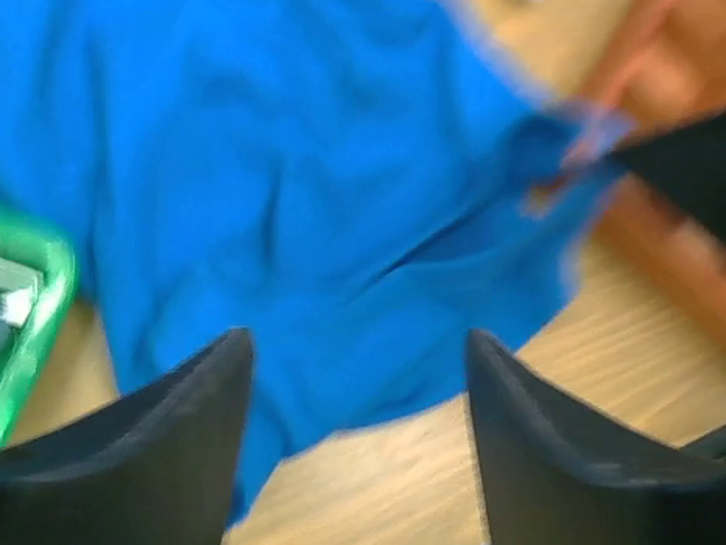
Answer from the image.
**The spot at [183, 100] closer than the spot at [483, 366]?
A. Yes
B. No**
B.

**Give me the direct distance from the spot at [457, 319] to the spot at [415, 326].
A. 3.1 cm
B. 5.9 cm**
A.

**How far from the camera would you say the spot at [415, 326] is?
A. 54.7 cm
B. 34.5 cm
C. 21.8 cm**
B.

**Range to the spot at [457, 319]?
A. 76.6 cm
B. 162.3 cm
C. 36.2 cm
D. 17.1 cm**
C.

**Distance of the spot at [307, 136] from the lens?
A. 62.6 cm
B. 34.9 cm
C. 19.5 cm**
B.

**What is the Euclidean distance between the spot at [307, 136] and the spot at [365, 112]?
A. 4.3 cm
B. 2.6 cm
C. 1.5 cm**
A.

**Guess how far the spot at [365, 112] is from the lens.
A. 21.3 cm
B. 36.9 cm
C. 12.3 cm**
B.

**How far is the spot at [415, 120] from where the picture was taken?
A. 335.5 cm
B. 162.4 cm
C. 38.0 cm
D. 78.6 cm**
C.

